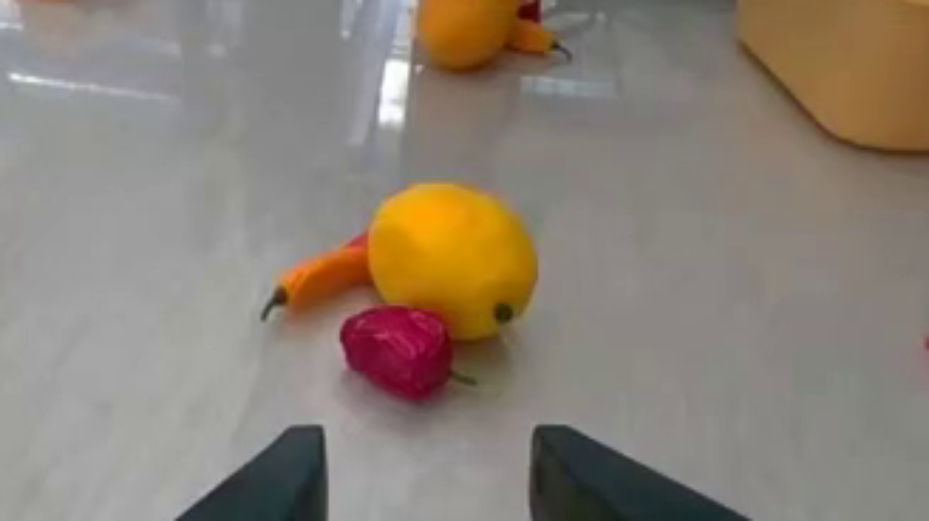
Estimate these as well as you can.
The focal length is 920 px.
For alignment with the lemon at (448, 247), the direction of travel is right.
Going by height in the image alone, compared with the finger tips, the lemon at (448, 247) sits higher.
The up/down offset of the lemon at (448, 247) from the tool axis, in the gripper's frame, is 2.4 cm down.
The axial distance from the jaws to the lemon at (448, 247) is 19.5 cm.
